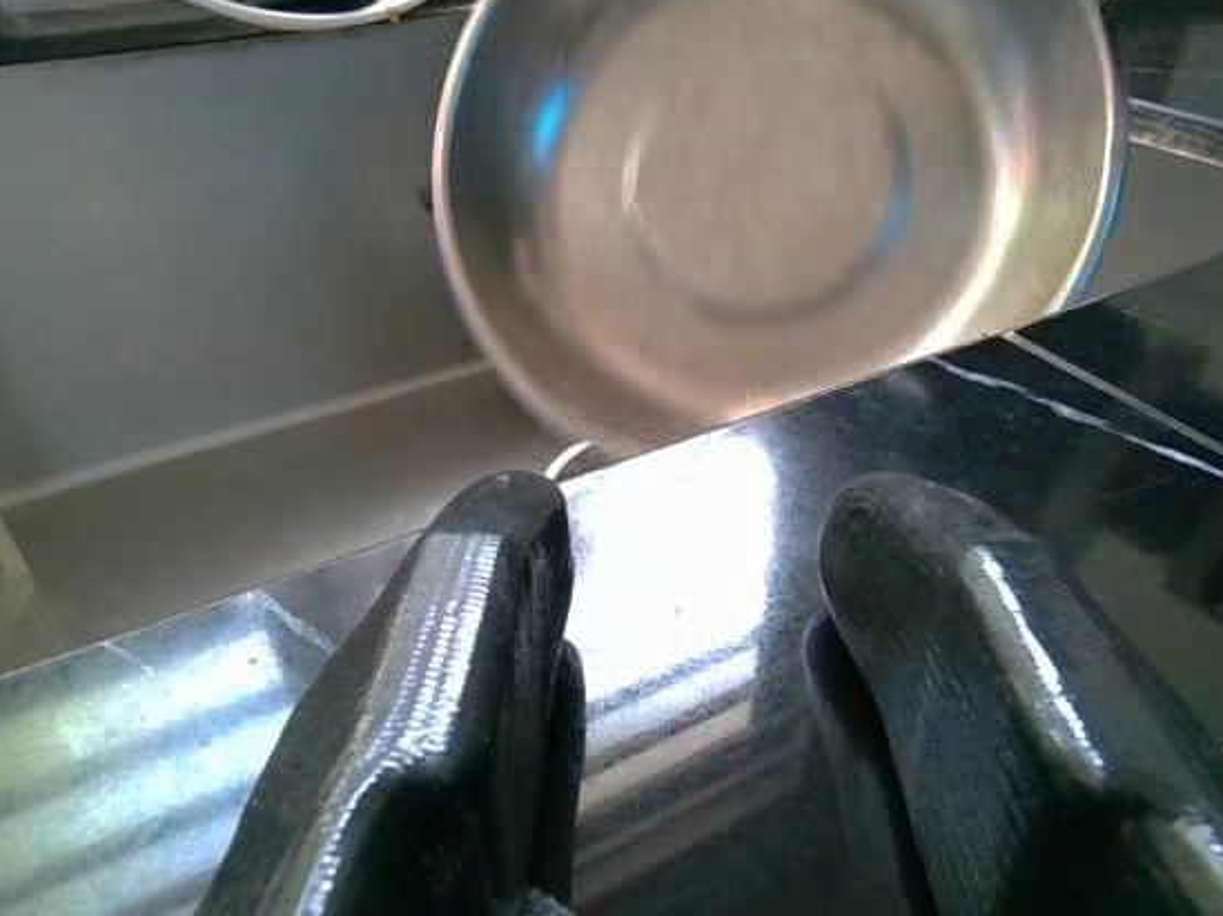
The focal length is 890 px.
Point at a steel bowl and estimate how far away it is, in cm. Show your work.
Location: (765, 161)
Endpoints: (435, 184), (1117, 184)
Span in pixels = 1117 - 435 = 682 px
Real span: about 19.0 cm
Depth = focal length * real span / span in pixels = 890 * 19.0 / 682 = 24.8 cm
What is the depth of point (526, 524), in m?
0.081
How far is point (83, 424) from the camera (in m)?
0.503
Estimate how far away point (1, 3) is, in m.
0.409
